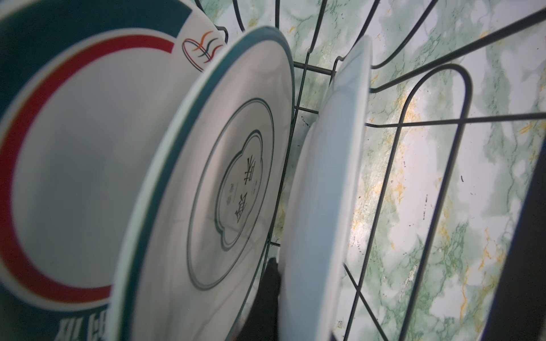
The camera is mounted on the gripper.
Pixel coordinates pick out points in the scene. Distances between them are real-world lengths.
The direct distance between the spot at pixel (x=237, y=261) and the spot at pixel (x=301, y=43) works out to 20.1 centimeters.
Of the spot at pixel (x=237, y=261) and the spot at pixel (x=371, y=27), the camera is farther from the spot at pixel (x=371, y=27).
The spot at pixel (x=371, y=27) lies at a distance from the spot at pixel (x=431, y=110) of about 10.6 centimeters.
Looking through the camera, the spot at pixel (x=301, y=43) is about 20.3 centimeters away.
